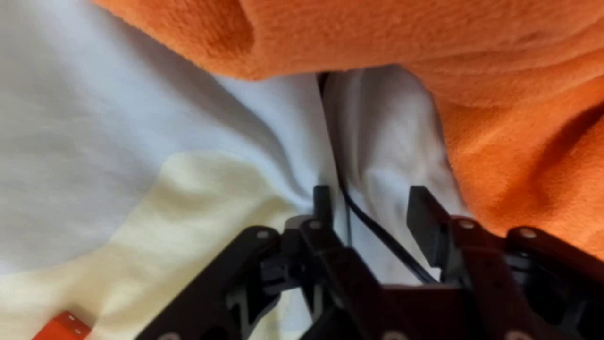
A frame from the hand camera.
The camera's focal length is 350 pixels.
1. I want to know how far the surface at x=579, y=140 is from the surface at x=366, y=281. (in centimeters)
15.5 cm
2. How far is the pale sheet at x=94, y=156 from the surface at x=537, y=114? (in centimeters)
21.4 cm
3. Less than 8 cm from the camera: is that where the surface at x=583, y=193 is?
Nope
